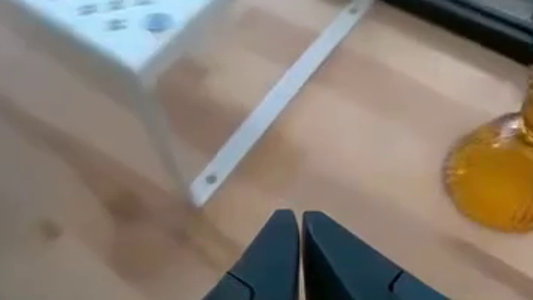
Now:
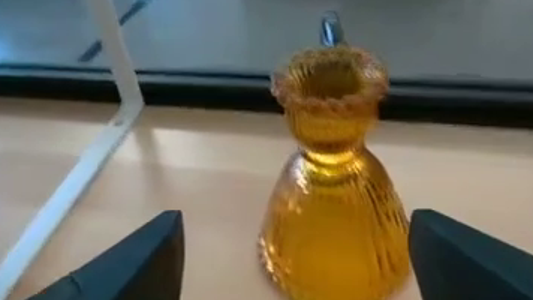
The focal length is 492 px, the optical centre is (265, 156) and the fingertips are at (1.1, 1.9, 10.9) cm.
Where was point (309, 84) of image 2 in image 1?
out of view
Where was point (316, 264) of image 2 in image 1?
[485, 193]
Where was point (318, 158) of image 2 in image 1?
[530, 132]
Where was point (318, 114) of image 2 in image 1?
out of view
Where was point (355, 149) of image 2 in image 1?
out of view
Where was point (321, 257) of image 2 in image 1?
[491, 190]
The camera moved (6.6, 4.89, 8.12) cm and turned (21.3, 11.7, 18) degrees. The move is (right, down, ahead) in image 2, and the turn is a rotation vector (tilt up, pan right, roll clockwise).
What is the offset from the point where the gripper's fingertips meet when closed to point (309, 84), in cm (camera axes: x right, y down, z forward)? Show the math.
Match in image 1: out of view, so can't triangulate
Estimated depth ≈ 16.7 cm
Right of the camera = (x - centre x) · depth / focal length = (309 - 265) · 16.7 / 492 = 1.5 cm
Down from the camera = (y - centre y) · depth / focal length = (84 - 156) · 16.7 / 492 = -2.4 cm
From the fingertips = (right, down, depth) - fingertips = (1.5, -2.4, 16.7) - (1.1, 1.9, 10.9) = (0.4, -4.3, 5.8) cm
Between the fingers? no
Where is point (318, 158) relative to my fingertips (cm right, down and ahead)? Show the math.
Match in image 1: (530, 132)
Lens distortion: small
With the camera's turn undone = (530, 132) rotated by (-21.3, -11.7, -18) degrees = (426, 249)
Parallax in x = 426 - 318 = 108 px
Pixels from centre = 426 - 265 = 161 px
Depth = (focal length · move right - pixels from centre · move ahead) / parallax = (492 · 6.6 - 161 · 8.12) / 108 = (3247.2 - 1307.32) / 108 = 1939.88 / 108 = 18.0 cm
Right of the camera = (x - centre x) · depth / focal length = (318 - 265) · 18.0 / 492 = 1.9 cm
Down from the camera = (y - centre y) · depth / focal length = (158 - 156) · 18.0 / 492 = 0.1 cm
From the fingertips = (right, down, depth) - fingertips = (1.9, 0.1, 18.0) - (1.1, 1.9, 10.9) = (0.8, -1.8, 7.1) cm
Between the fingers? no
